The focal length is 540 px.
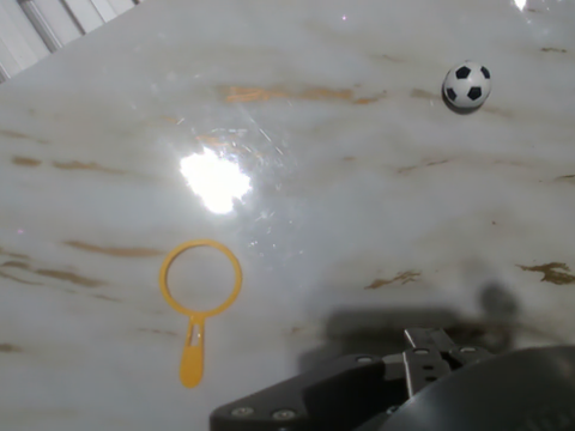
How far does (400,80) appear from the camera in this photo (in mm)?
427

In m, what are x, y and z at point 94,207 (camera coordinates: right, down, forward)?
(-0.144, -0.006, 0.420)

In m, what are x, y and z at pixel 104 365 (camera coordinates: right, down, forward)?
(-0.135, 0.112, 0.417)

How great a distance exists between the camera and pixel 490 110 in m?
0.428

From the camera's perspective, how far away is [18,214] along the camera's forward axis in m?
0.419

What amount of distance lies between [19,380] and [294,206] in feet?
0.782

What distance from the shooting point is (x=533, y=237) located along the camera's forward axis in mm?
425

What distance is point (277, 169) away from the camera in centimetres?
42.4

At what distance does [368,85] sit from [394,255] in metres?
0.137

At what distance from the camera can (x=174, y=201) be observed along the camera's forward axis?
42.1 cm

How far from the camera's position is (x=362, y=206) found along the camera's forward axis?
1.388 feet

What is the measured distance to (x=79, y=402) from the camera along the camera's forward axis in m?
0.417

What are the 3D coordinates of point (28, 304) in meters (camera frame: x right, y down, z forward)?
(-0.190, 0.066, 0.417)

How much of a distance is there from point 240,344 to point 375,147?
0.609 ft

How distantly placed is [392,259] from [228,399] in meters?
0.165

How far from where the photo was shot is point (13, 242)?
418mm

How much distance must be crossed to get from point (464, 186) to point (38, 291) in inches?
13.15

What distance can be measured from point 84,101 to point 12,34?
0.073m
